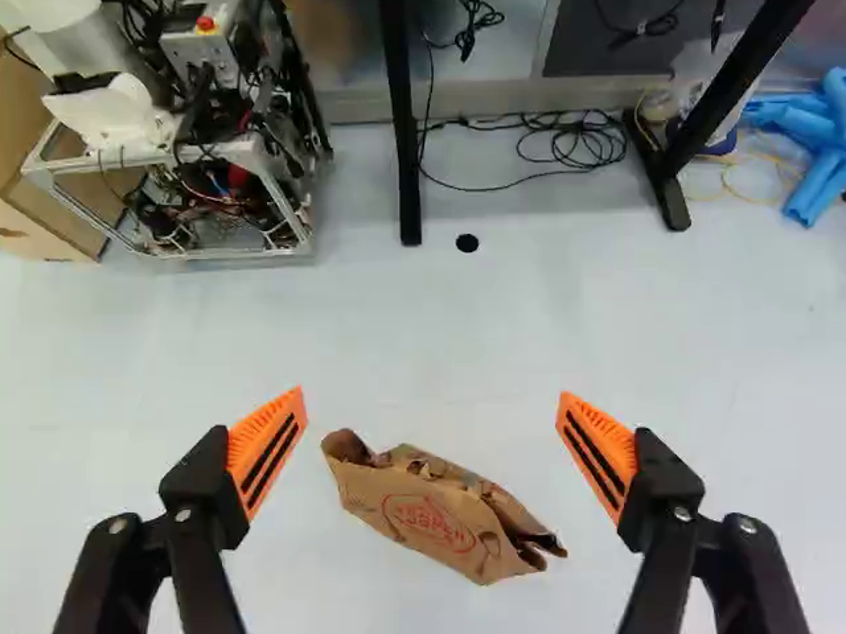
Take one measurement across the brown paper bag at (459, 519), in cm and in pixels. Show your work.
Actual size ≈ 36.2 cm
Edges: (323, 450), (545, 563)
Apparent size = √((545 − 323)² + (563 − 450)²) = 249 px
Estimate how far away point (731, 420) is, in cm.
80.5
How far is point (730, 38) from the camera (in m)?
0.85
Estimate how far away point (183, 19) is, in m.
0.59
